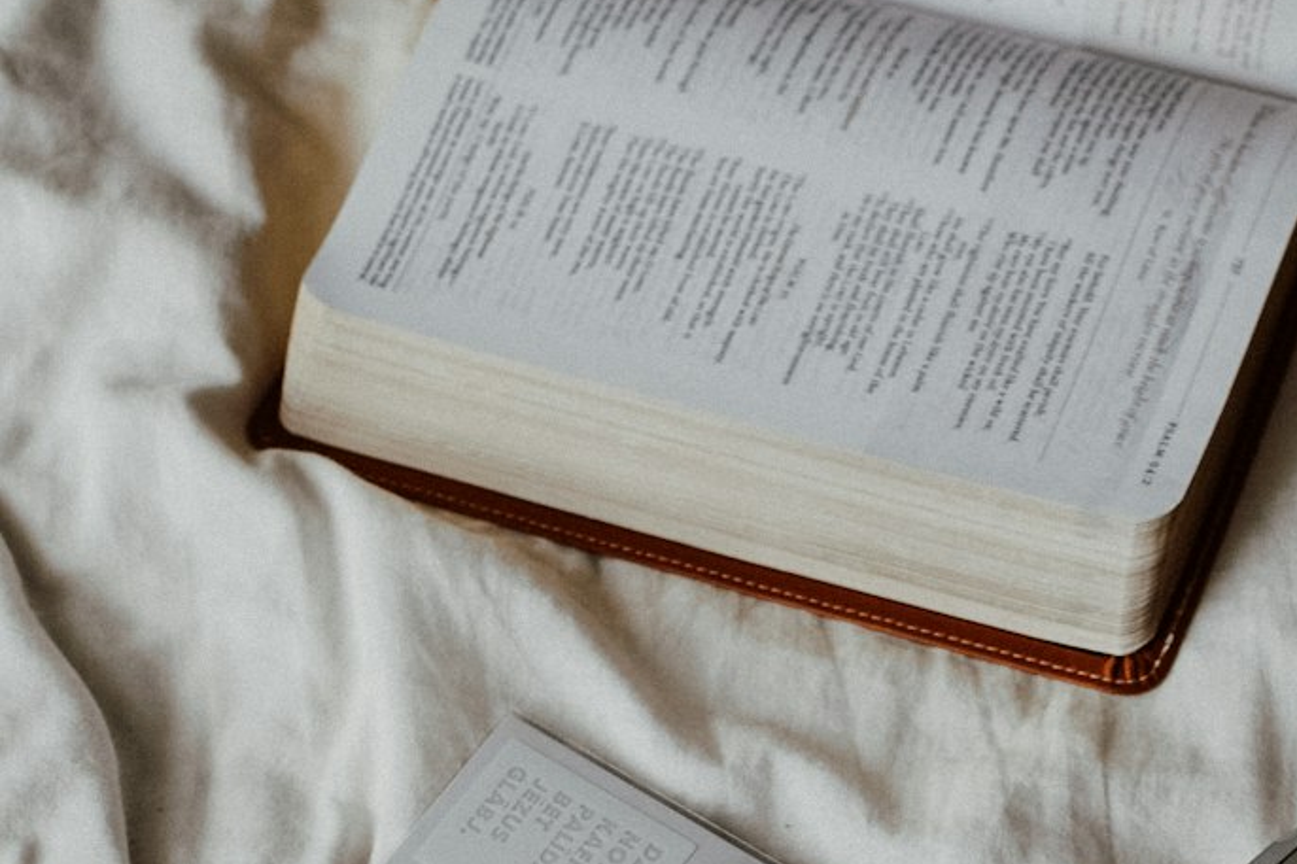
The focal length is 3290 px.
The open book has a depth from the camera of 84.9 centimeters.
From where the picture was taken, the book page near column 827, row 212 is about 83.5 centimeters away.
